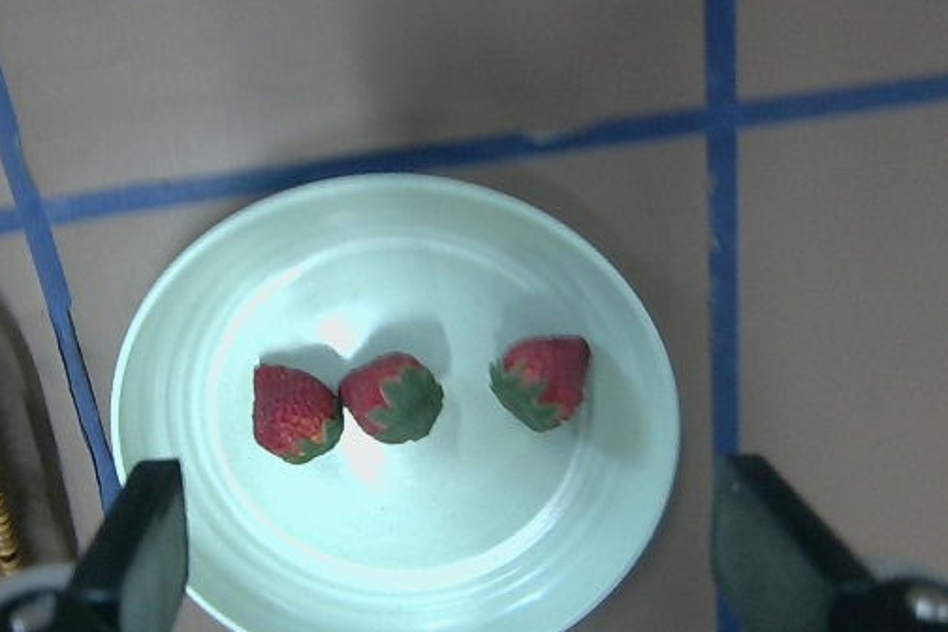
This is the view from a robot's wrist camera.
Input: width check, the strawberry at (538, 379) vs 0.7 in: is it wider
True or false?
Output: true
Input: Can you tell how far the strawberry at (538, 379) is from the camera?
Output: 11.4 in
